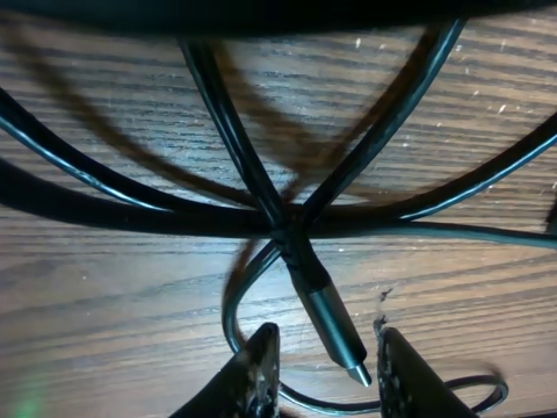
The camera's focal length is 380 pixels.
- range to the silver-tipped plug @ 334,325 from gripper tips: 12 mm
